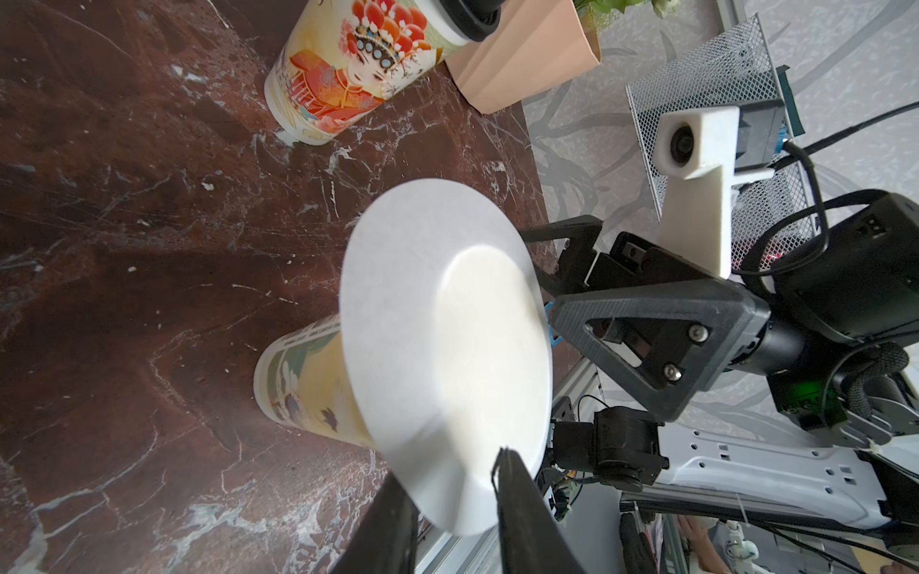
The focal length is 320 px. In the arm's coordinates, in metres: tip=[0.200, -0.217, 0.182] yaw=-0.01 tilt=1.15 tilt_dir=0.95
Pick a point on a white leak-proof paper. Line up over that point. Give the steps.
White leak-proof paper: at (445, 333)
Where the gripper would land: (457, 468)
Error right in the picture ≈ -0.007 m
Error up in the picture ≈ 0.037 m
Picture right, in the arm's axes = (cos(yaw), sin(yaw)) = (cos(-0.01), sin(-0.01)) = (1.000, -0.010)
Picture up, in the arm's axes = (-sin(yaw), cos(yaw)) = (0.010, 1.000)
Move = error right * picture right + error up * picture up = -0.007 * (1.000, -0.010) + 0.037 * (0.010, 1.000) = (-0.007, 0.037) m
Target = tip + move = (0.200, -0.217) + (-0.007, 0.037) = (0.193, -0.180) m
Distance to move = sqrt((-0.007)^2 + 0.037^2) = 0.038 m
Lined up before the move (within 0.02 m)? 0.038 >= 0.02, so no
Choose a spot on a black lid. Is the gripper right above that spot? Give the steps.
Black lid: at (480, 27)
Where the gripper would land: (457, 468)
Error right in the picture ≈ 0.017 m
Error up in the picture ≈ 0.202 m
Picture right, in the arm's axes = (cos(yaw), sin(yaw)) = (cos(-0.01), sin(-0.01)) = (1.000, -0.010)
Picture up, in the arm's axes = (-sin(yaw), cos(yaw)) = (0.010, 1.000)
Move = error right * picture right + error up * picture up = 0.017 * (1.000, -0.010) + 0.202 * (0.010, 1.000) = (0.019, 0.202) m
Target = tip + move = (0.200, -0.217) + (0.019, 0.202) = (0.219, -0.015) m
Distance to move = sqrt(0.019^2 + 0.202^2) = 0.203 m
Lined up (within 0.02 m)? 0.203 >= 0.02, so no
